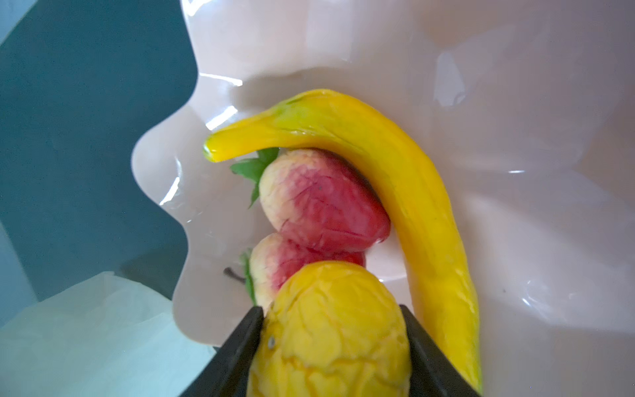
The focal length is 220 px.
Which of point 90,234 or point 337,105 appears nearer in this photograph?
point 337,105

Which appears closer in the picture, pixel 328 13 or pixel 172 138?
pixel 328 13

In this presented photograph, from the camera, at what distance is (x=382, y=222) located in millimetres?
109

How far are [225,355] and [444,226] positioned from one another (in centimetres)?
9.1

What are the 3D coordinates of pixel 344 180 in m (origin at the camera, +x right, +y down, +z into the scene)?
(0.009, -0.005, 0.103)

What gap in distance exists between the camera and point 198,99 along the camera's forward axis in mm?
116

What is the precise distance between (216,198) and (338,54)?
10.8cm

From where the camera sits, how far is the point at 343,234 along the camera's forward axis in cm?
10.5

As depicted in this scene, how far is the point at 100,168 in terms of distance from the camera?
0.869 ft

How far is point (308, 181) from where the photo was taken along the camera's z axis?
0.101m

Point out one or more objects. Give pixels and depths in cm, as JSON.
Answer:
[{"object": "banana", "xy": [412, 192], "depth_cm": 9.4}, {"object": "wavy-edged pink dish", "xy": [515, 103], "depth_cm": 8.4}, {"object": "yellow-orange citrus ball", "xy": [330, 346], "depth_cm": 6.6}]

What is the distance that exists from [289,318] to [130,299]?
1.015ft

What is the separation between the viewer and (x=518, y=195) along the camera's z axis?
98mm

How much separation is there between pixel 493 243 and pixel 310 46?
4.93 inches

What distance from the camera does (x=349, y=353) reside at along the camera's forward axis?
66 mm

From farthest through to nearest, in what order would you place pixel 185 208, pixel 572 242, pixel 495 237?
1. pixel 185 208
2. pixel 495 237
3. pixel 572 242

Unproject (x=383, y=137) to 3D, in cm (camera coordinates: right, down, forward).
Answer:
(2.4, -2.1, 9.3)

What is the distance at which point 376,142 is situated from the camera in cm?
9.4
